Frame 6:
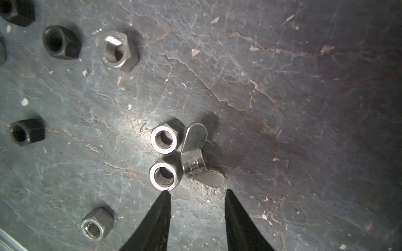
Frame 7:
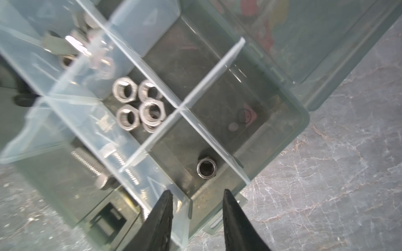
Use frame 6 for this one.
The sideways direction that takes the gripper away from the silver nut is right.
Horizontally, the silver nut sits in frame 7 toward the left.
